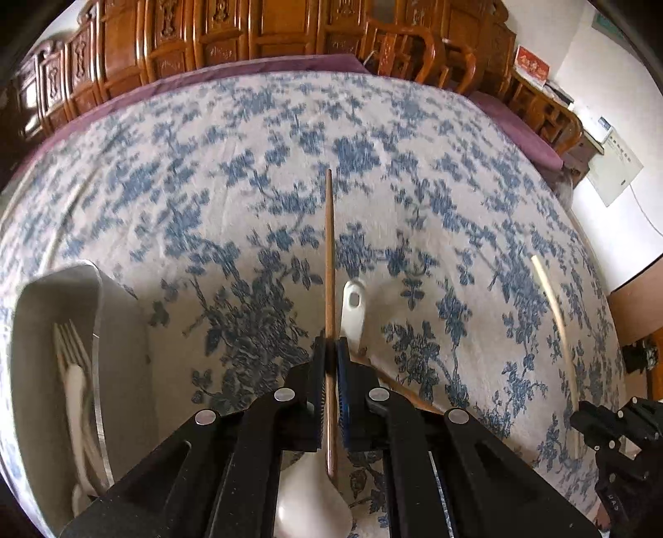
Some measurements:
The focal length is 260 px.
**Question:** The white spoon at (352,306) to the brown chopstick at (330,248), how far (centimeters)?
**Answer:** About 3.9 centimeters

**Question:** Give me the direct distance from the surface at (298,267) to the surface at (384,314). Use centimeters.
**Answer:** About 6.6 centimeters

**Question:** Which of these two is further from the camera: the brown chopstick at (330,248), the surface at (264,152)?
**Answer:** The surface at (264,152)

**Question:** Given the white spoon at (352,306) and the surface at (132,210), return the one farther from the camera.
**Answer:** The surface at (132,210)

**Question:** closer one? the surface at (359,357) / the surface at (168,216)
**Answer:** The surface at (359,357)

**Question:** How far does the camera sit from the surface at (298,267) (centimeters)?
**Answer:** About 17.2 centimeters

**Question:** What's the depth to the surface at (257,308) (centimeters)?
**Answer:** About 15.6 centimeters

